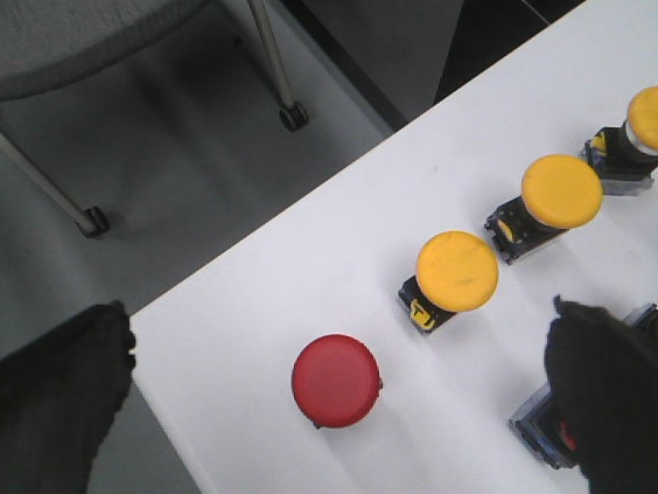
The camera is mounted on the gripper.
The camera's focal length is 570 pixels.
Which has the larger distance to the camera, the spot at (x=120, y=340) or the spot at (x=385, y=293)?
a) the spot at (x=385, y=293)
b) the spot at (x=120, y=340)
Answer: a
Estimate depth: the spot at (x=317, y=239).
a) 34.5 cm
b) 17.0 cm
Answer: a
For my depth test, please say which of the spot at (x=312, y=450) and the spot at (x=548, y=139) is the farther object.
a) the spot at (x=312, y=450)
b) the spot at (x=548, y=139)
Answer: b
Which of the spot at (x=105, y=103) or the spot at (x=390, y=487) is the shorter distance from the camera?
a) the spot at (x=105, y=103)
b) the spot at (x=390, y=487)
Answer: b
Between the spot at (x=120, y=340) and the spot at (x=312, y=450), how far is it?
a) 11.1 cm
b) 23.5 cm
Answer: b
